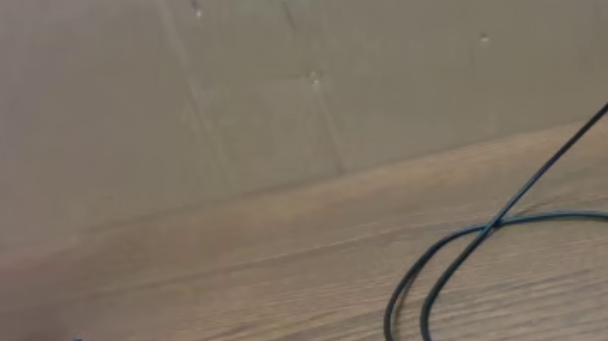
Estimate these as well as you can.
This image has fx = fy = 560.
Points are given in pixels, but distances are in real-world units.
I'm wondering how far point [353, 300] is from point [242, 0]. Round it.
About 0.35 m.
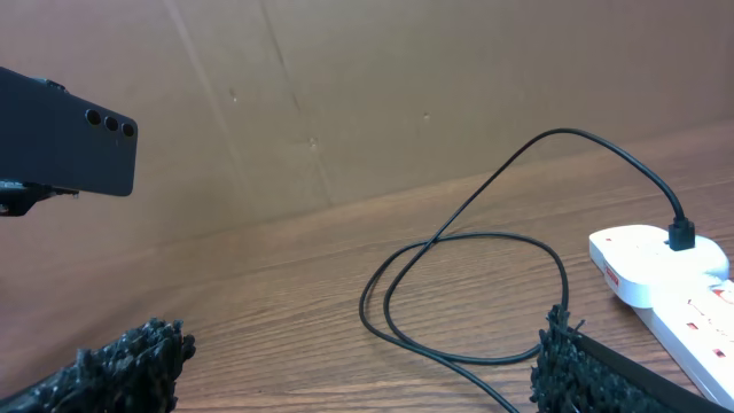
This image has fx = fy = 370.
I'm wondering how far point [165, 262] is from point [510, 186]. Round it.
About 0.60 m.
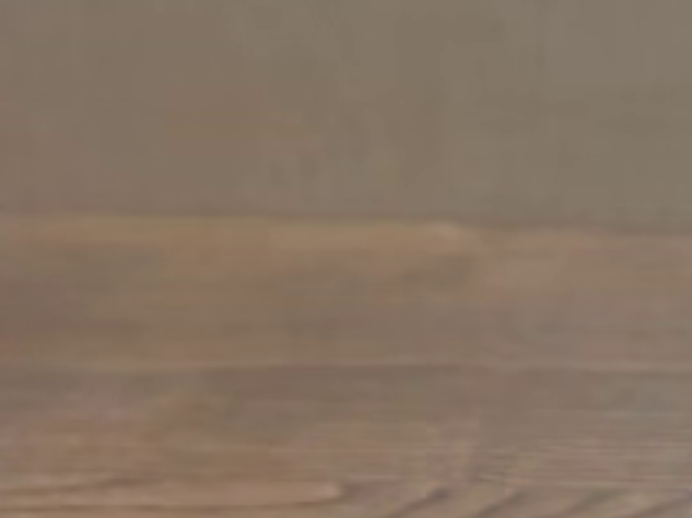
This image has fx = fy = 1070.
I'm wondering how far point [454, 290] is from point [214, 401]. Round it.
About 0.14 m.
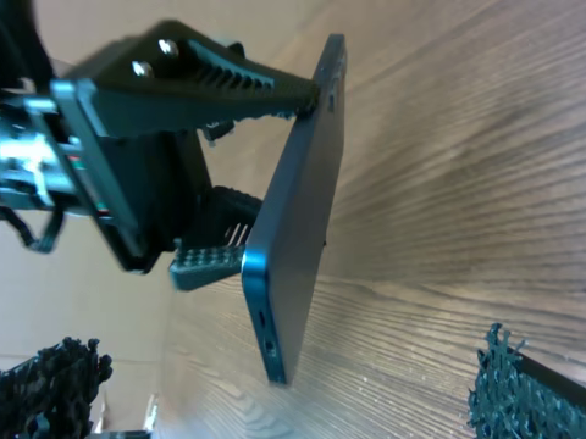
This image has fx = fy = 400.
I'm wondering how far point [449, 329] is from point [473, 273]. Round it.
About 0.04 m.
